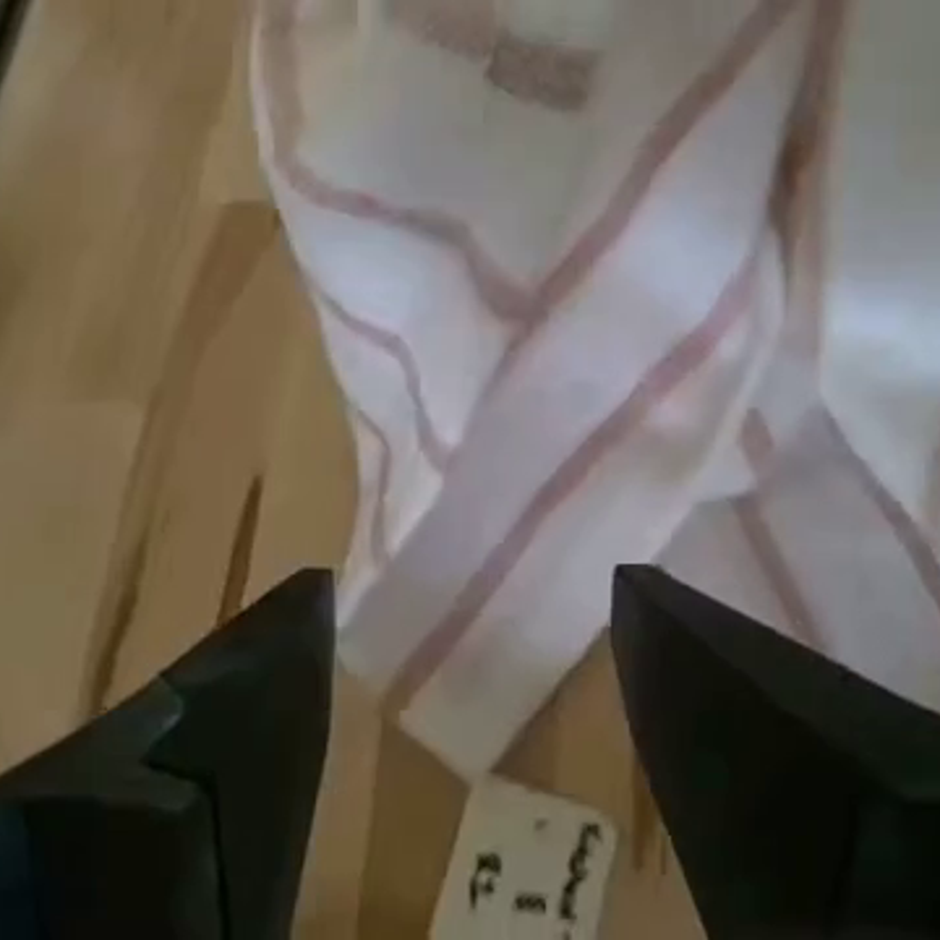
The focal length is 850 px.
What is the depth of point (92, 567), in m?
0.251
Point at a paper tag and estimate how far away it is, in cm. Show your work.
Pixel: (531, 865)
Endpoints: (452, 856), (605, 891)
Size in the image = √((605 − 452)² + (891 − 856)²) = 157 px
True size ≈ 3.5 cm
Distance = focal length × true size / size in the image = 850 × 3.5 / 157 = 18.9 cm
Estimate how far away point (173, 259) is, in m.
0.280
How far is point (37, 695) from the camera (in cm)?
24.2
